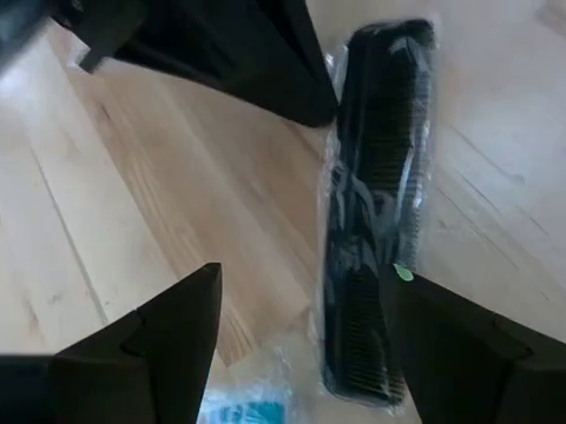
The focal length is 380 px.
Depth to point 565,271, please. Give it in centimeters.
10.8
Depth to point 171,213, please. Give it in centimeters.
16.5
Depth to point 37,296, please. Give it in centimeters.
19.4
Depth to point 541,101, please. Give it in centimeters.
11.5
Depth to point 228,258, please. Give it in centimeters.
15.1
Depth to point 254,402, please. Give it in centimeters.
13.4
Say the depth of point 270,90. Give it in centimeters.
12.3
